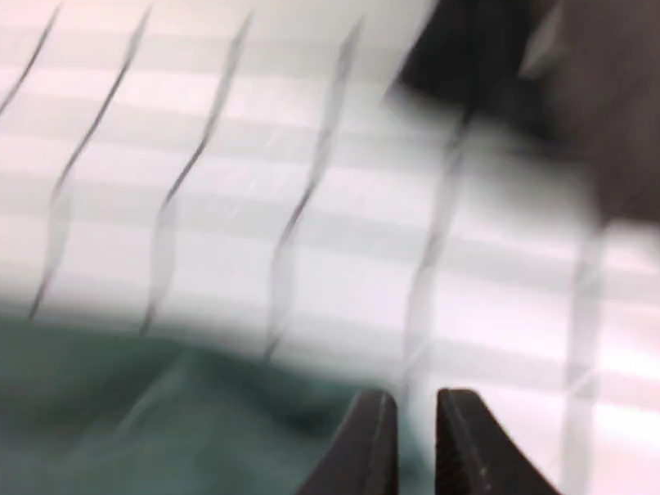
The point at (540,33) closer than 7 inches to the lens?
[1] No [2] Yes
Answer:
1
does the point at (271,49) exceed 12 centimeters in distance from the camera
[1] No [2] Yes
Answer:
2
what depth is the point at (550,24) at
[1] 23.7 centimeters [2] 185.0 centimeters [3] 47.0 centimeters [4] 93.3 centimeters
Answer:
1
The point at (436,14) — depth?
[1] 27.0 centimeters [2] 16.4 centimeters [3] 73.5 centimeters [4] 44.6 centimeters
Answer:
1
